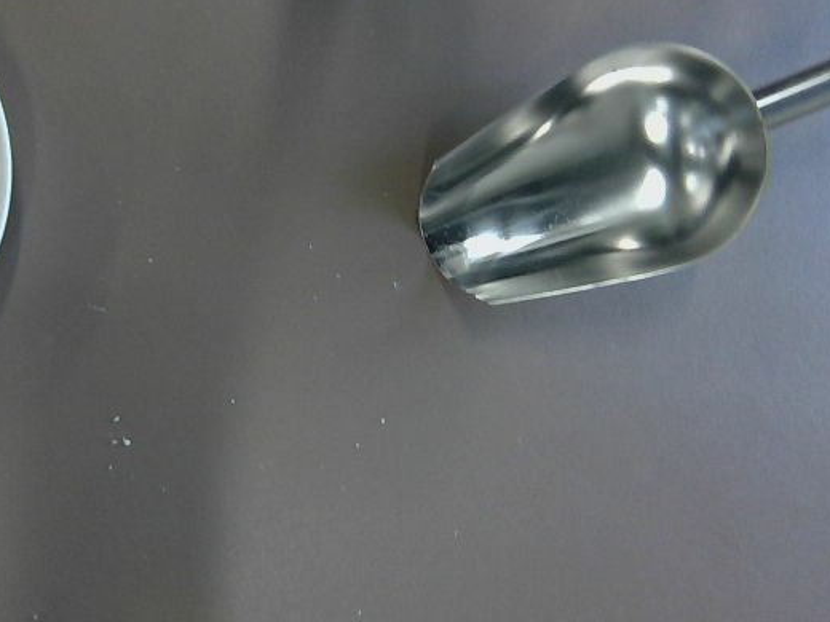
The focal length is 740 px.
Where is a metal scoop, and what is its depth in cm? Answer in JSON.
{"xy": [624, 174], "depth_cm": 32.5}
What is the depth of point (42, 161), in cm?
34.3
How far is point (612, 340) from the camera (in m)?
0.35
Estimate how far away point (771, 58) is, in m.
0.36
